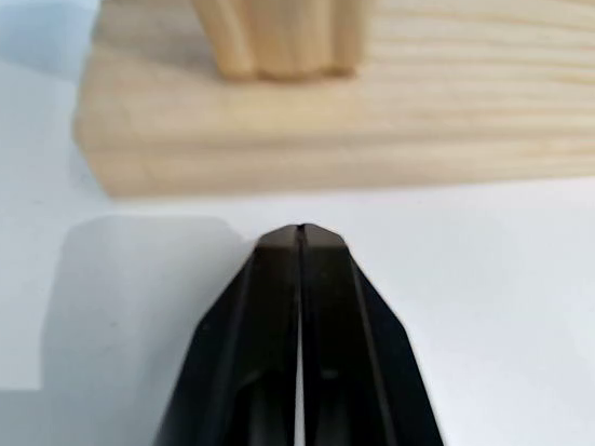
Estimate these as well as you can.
Tell which is farther away: point (392, 106) or point (336, 248). Answer: Point (392, 106)
